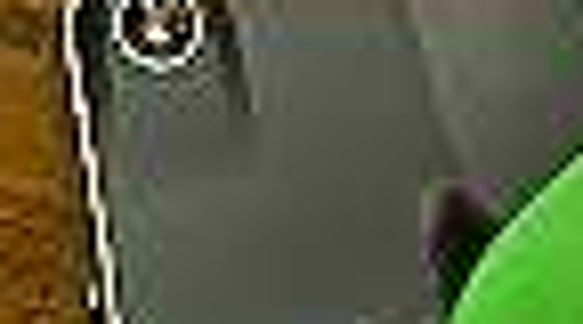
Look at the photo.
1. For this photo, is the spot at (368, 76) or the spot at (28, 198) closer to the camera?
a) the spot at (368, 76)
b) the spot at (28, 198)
a)
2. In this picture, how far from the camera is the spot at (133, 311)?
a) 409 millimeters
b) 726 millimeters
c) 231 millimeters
a)
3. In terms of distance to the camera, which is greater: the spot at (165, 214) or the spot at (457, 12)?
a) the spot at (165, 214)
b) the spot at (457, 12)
b)
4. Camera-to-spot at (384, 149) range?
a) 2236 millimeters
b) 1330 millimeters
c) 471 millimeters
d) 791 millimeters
c)
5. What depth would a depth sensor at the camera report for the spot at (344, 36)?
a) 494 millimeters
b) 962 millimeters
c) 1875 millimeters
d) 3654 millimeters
a)
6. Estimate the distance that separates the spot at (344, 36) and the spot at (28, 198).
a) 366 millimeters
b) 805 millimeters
a)
